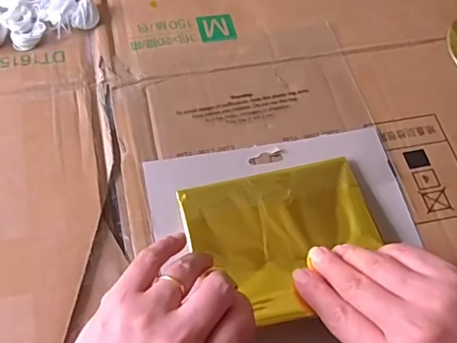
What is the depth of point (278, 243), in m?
0.341
